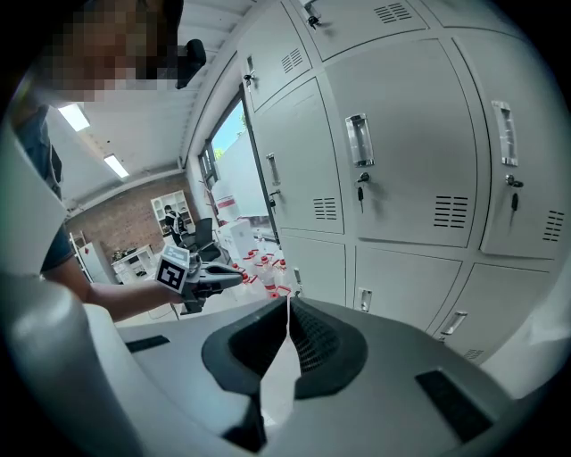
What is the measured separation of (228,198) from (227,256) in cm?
173.2

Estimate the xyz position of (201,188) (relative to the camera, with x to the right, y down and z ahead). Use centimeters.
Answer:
(-241.6, -111.5, 329.3)

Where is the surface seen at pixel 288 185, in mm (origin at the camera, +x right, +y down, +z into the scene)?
(2, -144, 434)

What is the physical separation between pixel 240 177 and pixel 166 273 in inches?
86.32

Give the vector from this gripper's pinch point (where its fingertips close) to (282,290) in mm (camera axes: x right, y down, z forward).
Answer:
(-34, 384, 799)

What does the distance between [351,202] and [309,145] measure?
186mm

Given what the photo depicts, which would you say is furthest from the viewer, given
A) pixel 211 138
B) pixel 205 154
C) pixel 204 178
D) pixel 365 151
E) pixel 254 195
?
pixel 204 178

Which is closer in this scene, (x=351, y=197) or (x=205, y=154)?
(x=351, y=197)

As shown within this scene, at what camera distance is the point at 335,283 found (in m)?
0.448

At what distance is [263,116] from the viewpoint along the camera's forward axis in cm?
38.4

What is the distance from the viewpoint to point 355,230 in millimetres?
328

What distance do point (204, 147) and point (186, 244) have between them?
7.874ft

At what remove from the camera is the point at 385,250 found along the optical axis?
11.35 inches

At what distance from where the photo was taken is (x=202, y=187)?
330.8 cm

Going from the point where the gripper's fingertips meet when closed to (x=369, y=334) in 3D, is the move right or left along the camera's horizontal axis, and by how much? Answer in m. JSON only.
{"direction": "right", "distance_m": 0.046}

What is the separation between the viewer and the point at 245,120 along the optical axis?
1.435 meters

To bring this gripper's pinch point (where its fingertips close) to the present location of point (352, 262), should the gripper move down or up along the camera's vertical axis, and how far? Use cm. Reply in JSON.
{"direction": "down", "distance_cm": 4.7}

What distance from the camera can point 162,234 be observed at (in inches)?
125.60

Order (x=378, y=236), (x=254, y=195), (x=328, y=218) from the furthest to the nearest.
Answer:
(x=254, y=195) > (x=328, y=218) > (x=378, y=236)

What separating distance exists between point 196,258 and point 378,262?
45.7 cm

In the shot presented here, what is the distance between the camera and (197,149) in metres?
2.758

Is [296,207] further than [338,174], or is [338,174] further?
[296,207]

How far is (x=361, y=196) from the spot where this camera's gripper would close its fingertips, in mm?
247

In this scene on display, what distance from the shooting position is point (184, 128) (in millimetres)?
2123

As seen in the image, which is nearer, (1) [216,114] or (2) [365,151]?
(2) [365,151]

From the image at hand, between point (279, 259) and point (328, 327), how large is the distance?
135.1 cm

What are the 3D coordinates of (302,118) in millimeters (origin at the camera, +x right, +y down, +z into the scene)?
(40, -298, 303)
